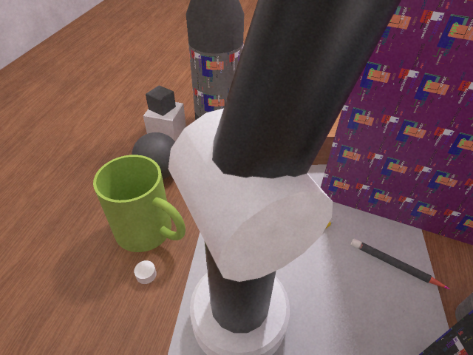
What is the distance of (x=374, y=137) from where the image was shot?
1.254ft

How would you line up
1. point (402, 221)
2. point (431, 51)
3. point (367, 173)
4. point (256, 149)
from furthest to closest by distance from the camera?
point (402, 221) > point (367, 173) > point (431, 51) > point (256, 149)

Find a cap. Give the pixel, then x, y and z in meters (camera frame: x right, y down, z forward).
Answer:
[145, 272], at (-0.101, 0.105, 0.384)

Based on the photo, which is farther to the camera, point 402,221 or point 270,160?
point 402,221

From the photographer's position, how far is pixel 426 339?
349 mm

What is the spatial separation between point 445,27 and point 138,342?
0.400 m

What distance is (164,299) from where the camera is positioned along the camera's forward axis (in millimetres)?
375

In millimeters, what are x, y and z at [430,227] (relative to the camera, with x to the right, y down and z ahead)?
(244, 63, 435)

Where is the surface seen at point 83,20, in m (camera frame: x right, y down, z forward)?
(-0.392, -0.404, 0.889)

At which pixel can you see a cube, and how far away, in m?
(160, 100), 0.505 m

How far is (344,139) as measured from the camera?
39.9 centimetres

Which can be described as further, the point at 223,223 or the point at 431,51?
the point at 431,51

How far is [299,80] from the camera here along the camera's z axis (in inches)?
5.76

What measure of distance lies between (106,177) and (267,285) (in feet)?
0.751

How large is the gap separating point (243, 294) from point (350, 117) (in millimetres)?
227

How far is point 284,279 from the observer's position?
393 millimetres

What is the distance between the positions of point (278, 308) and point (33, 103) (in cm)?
56.7

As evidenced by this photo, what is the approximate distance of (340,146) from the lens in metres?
0.408

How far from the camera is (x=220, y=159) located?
0.186 m
